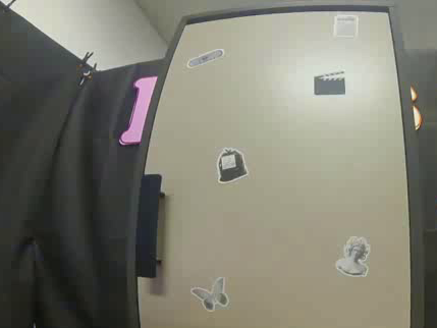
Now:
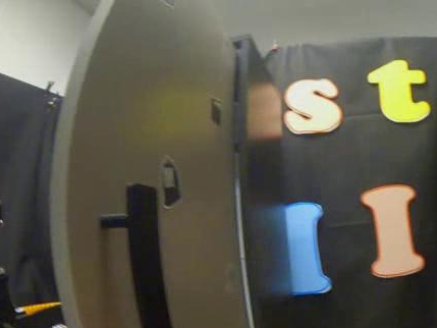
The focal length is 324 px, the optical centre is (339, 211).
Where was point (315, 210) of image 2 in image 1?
hidden
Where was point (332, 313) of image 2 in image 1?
hidden
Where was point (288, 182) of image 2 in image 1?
hidden
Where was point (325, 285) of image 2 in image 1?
hidden
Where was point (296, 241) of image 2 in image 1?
hidden
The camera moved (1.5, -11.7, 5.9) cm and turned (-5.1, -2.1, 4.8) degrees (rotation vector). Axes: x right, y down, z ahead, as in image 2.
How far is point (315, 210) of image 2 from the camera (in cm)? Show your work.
Same point in image 1: hidden, so can't triangulate
Estimated depth ≈ 87.6 cm
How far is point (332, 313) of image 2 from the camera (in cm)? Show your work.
Same point in image 1: hidden, so can't triangulate
Estimated depth ≈ 89.7 cm
